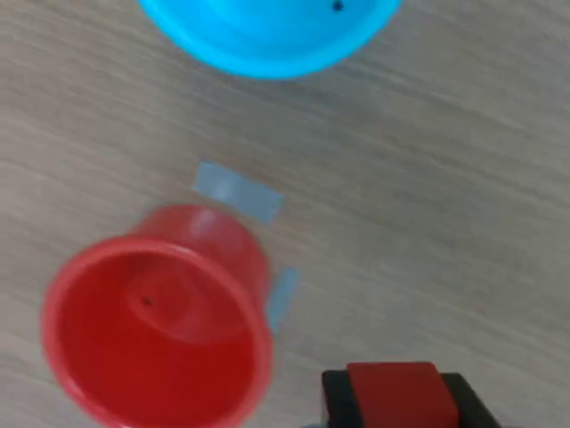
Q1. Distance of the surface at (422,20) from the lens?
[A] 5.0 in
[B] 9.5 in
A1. [B]

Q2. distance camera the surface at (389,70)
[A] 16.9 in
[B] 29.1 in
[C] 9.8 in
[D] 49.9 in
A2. [C]

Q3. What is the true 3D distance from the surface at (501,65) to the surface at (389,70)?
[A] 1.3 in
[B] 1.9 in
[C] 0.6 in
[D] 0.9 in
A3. [B]

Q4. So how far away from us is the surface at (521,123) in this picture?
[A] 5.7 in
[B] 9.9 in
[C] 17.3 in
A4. [B]

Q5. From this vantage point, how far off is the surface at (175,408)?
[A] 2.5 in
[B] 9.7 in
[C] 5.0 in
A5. [B]

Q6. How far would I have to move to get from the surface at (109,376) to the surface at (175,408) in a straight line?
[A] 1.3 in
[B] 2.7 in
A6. [A]

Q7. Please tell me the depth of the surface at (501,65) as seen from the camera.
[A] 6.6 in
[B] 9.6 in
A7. [B]

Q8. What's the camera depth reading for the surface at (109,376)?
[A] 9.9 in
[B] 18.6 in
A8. [A]

